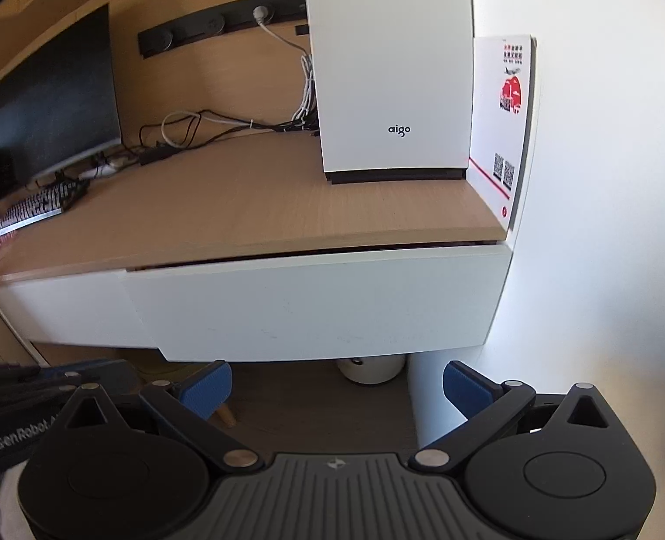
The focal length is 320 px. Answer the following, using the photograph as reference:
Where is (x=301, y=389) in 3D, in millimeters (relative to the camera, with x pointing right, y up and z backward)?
(-107, -418, -1106)

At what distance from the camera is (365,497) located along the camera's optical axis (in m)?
0.045

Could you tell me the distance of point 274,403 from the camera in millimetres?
1066

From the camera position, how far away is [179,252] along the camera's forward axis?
13.64 inches

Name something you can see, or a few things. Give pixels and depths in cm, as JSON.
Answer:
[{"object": "white drawer", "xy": [320, 301], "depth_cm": 35.5}, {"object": "white computer case", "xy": [391, 83], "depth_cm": 34.3}]

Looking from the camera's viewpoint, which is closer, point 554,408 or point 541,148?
point 554,408

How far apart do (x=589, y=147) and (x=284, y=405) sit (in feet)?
3.629

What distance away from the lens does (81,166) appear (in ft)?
2.535

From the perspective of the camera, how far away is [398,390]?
1065 millimetres

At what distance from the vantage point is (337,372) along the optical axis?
1.147 metres

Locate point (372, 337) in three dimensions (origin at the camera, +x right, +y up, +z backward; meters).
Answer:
(0.048, -0.081, -0.389)

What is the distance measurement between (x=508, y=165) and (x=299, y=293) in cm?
25.9

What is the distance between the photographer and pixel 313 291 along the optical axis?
34.7cm

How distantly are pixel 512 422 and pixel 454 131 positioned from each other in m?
0.400

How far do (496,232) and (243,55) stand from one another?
2.445ft

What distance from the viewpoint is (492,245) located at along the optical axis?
32.2 cm

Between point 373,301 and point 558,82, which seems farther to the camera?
point 373,301

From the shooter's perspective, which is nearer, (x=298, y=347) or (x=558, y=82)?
(x=558, y=82)
